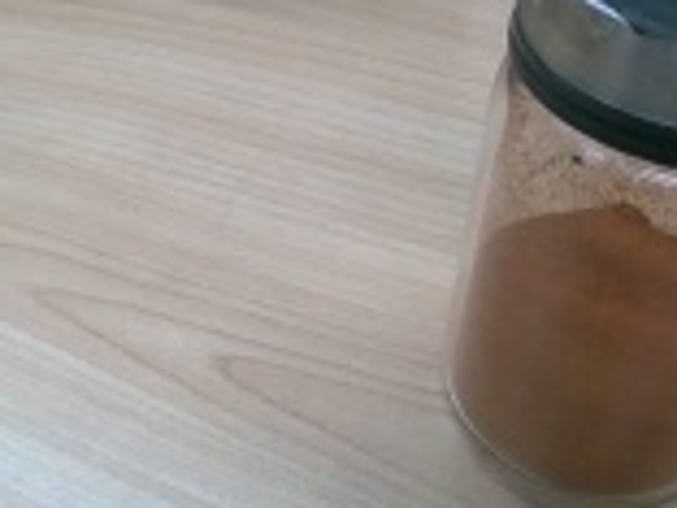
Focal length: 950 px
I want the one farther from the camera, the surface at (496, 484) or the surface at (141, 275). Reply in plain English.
Ranking the surface at (496, 484) and the surface at (141, 275) by depth, the farther comes out as the surface at (141, 275).
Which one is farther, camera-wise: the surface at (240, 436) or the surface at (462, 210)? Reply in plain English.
Out of the surface at (240, 436) and the surface at (462, 210), the one further from the camera is the surface at (462, 210).
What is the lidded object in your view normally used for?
It is normally used for storing things and keeping them covered.
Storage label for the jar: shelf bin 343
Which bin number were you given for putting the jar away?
Bin 343.
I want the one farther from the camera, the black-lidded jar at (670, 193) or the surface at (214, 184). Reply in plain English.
Out of the black-lidded jar at (670, 193) and the surface at (214, 184), the one further from the camera is the surface at (214, 184).
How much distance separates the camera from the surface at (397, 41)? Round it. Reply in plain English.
The surface at (397, 41) sits 35 cm from the camera.
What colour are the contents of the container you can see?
The contents are brown.
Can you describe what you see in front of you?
I see a clear jar partly filled with a brown powder, standing at the right and cut off by the edge of my view. It has a dark lid and sits on a light surface with a wood-grain pattern. The rest of the surface in view is empty.
